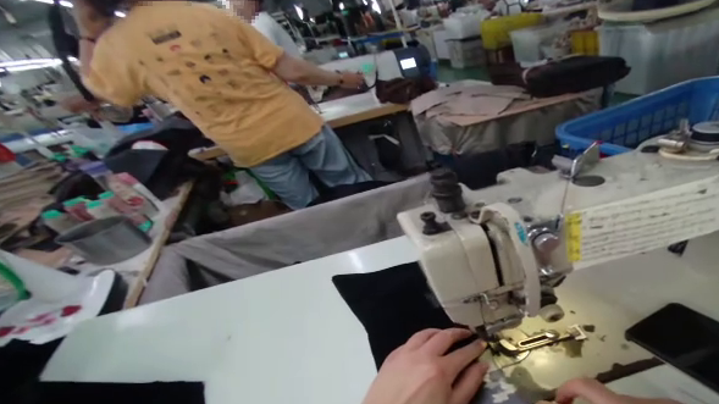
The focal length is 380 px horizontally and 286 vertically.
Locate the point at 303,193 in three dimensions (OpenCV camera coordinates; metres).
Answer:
(-0.219, -0.032, 1.785)

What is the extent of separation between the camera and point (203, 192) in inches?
70.46

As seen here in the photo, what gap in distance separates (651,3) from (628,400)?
1.862ft

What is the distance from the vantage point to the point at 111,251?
3.337ft

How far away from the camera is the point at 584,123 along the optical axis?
1046mm

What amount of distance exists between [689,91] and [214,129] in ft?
5.270

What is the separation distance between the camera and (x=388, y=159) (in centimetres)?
221.2

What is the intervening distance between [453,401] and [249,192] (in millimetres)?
1607

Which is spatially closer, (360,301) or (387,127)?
(360,301)

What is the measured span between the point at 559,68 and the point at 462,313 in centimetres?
157.8

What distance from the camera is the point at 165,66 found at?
1398 millimetres

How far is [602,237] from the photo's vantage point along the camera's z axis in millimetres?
223

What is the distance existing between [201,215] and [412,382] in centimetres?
149.6

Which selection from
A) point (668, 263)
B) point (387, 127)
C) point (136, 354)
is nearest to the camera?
point (668, 263)

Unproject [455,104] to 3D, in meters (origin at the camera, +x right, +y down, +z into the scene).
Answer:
(0.357, -0.453, 1.453)

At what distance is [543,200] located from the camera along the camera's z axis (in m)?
0.233

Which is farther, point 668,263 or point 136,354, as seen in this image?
point 136,354

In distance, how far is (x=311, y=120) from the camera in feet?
5.106

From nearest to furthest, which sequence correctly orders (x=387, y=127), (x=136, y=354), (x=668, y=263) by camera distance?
(x=668, y=263)
(x=136, y=354)
(x=387, y=127)

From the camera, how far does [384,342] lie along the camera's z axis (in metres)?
0.388

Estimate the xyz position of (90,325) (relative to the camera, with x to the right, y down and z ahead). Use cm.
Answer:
(-38.9, 25.2, 63.6)

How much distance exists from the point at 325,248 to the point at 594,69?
1330 mm
